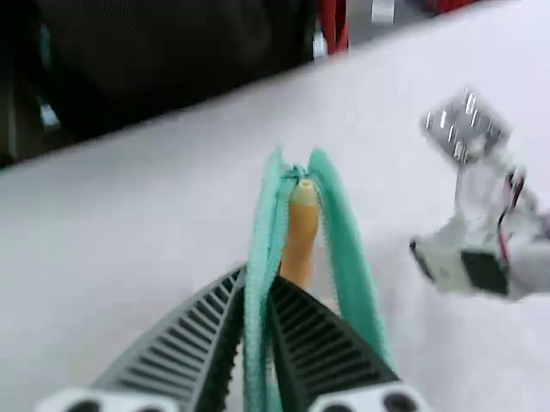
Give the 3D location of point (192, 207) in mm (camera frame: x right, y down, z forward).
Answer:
(-77, 5, 403)

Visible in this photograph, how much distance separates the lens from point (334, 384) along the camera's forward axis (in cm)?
8.5

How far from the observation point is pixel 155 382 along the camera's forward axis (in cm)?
8.3

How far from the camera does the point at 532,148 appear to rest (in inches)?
17.21

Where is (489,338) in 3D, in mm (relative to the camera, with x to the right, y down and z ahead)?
(191, 117, 337)

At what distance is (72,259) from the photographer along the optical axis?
15.26 inches

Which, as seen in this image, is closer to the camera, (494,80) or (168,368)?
(168,368)

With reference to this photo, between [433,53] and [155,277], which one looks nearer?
[155,277]

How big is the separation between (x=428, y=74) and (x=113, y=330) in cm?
46.1

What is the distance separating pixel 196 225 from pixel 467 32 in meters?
0.45

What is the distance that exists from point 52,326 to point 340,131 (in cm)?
35.3

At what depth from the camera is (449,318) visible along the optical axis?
346 millimetres

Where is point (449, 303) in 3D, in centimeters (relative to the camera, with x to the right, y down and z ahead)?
(16.4, 9.1, 35.3)

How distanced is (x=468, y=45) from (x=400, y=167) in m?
0.23

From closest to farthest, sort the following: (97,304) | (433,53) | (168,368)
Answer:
(168,368), (97,304), (433,53)

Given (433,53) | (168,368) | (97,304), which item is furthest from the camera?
(433,53)

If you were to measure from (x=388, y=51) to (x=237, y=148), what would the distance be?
0.24 meters

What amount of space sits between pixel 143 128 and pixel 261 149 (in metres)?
0.14

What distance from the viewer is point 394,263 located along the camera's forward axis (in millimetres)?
374

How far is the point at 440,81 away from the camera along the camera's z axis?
490 mm

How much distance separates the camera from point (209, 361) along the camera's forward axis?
0.297 ft

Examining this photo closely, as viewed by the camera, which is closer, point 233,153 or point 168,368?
point 168,368

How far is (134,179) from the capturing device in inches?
16.51
